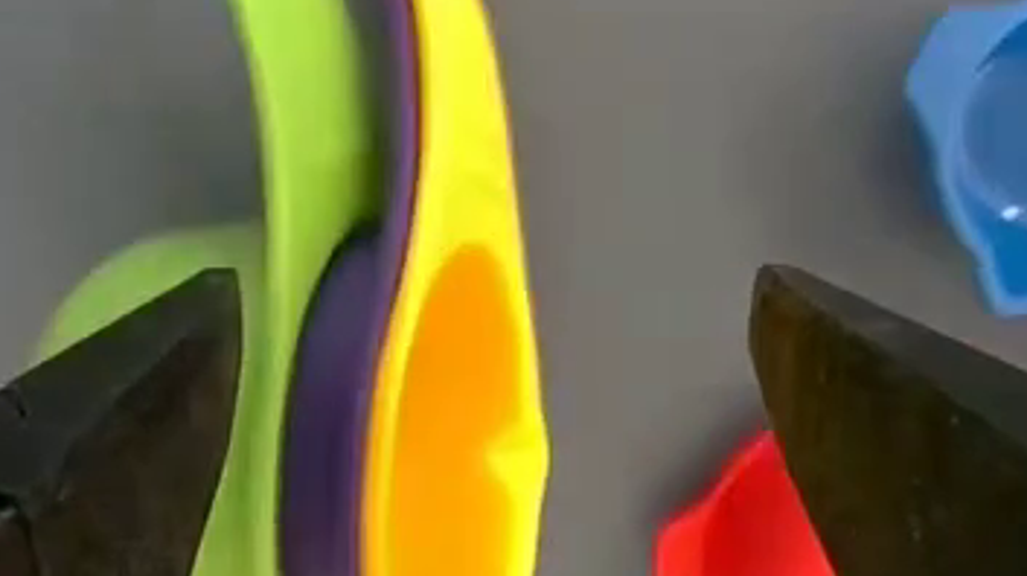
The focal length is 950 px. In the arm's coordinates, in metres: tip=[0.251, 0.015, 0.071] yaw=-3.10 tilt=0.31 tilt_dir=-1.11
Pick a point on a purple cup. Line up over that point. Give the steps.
Purple cup: at (391, 231)
Where the gripper would land: (542, 227)
Error right in the image ≈ -0.020 m
Error up in the image ≈ 0.007 m
Image right, in the arm's axes = (cos(yaw), sin(yaw)) = (cos(-3.10), sin(-3.10)) = (-0.999, -0.042)
Image up, in the arm's axes = (-sin(yaw), cos(yaw)) = (0.042, -0.999)
Move = error right · image right + error up · image up = -0.020 · (-0.999, -0.042) + 0.007 · (0.042, -0.999) = (0.020, -0.006) m
Goal = tip + move = (0.251, 0.015) + (0.020, -0.006) = (0.271, 0.009) m
Distance to move = √(0.020² + (-0.006)²) = 0.021 m
Already lined up (within 0.02 m)? 0.021 ≥ 0.02, so no
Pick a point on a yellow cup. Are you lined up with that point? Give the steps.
Yellow cup: at (452, 338)
Where the gripper would land: (542, 227)
Error right in the image ≈ -0.012 m
Error up in the image ≈ -0.010 m
Image right, in the arm's axes = (cos(yaw), sin(yaw)) = (cos(-3.10), sin(-3.10)) = (-0.999, -0.042)
Image up, in the arm's axes = (-sin(yaw), cos(yaw)) = (0.042, -0.999)
Move = error right · image right + error up · image up = -0.012 · (-0.999, -0.042) + (-0.010) · (0.042, -0.999) = (0.012, 0.010) m
Goal = tip + move = (0.251, 0.015) + (0.012, 0.010) = (0.263, 0.025) m
Distance to move = √(0.012² + 0.010²) = 0.016 m
Lined up (within 0.02 m)? 0.016 < 0.02, so yes
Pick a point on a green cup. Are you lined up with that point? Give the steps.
Green cup: at (280, 193)
Where the gripper would land: (542, 227)
Error right in the image ≈ -0.034 m
Error up in the image ≈ 0.012 m
Image right, in the arm's axes = (cos(yaw), sin(yaw)) = (cos(-3.10), sin(-3.10)) = (-0.999, -0.042)
Image up, in the arm's axes = (-sin(yaw), cos(yaw)) = (0.042, -0.999)
Move = error right · image right + error up · image up = -0.034 · (-0.999, -0.042) + 0.012 · (0.042, -0.999) = (0.034, -0.011) m
Goal = tip + move = (0.251, 0.015) + (0.034, -0.011) = (0.285, 0.004) m
Distance to move = √(0.034² + (-0.011)²) = 0.036 m
Lined up (within 0.02 m)? 0.036 ≥ 0.02, so no
